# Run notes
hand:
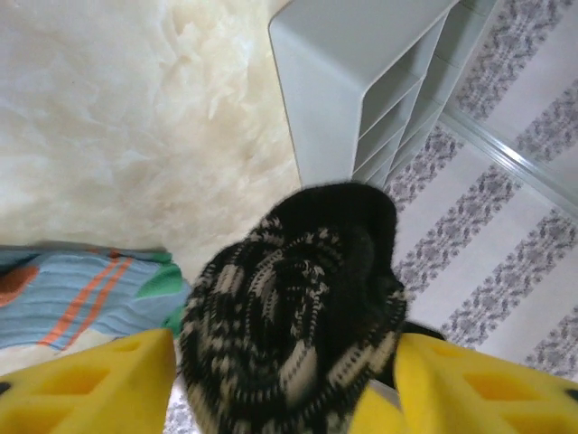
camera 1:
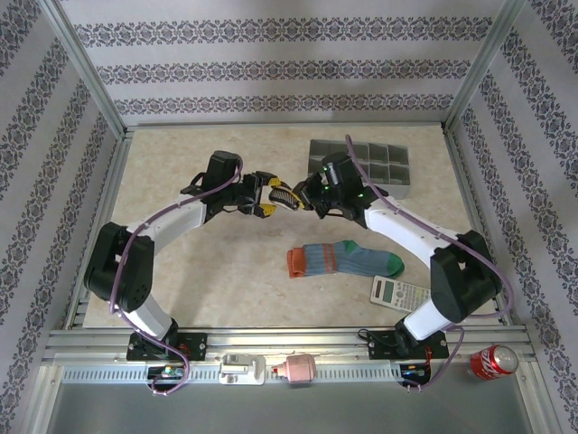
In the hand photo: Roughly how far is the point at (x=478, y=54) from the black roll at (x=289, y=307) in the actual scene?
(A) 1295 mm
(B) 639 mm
(B) 639 mm
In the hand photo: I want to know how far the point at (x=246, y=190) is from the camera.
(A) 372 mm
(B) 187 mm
(A) 372 mm
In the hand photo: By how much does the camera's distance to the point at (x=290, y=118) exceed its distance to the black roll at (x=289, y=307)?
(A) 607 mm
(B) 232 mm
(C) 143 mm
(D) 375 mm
(B) 232 mm
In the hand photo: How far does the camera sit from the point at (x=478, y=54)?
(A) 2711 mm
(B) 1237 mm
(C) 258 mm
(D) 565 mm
(D) 565 mm
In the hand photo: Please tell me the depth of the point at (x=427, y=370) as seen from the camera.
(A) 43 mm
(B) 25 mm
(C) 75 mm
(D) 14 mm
(C) 75 mm
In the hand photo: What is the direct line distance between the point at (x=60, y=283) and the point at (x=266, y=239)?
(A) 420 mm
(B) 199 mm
(B) 199 mm
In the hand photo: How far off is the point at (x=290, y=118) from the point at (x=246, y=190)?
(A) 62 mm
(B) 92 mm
(B) 92 mm
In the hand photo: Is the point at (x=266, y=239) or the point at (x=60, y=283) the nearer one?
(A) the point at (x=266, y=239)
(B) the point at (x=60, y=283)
(A) the point at (x=266, y=239)
